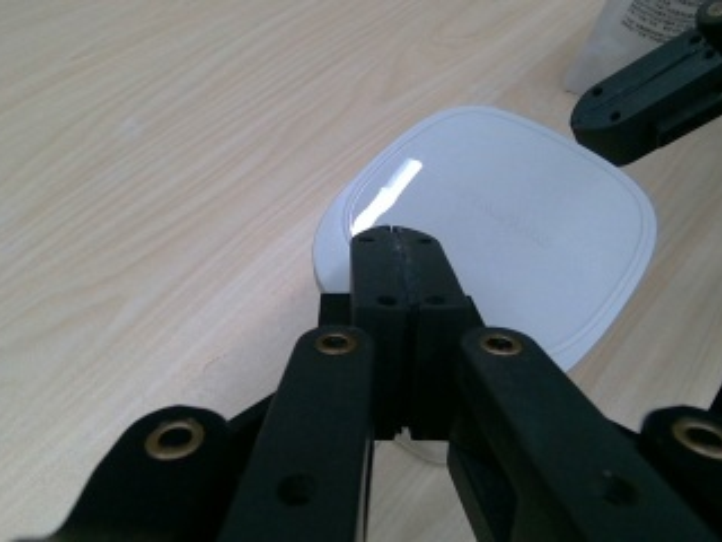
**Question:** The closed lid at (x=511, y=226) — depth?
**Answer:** around 0.117 m

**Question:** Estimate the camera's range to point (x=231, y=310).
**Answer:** around 0.241 m

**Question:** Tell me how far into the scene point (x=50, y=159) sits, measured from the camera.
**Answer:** around 0.291 m

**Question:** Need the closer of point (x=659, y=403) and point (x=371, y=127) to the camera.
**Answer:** point (x=659, y=403)

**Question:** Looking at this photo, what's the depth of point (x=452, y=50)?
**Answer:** around 0.357 m

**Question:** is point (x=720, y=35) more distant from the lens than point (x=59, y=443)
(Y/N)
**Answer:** N

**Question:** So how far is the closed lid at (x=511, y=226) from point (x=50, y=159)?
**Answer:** around 0.287 m

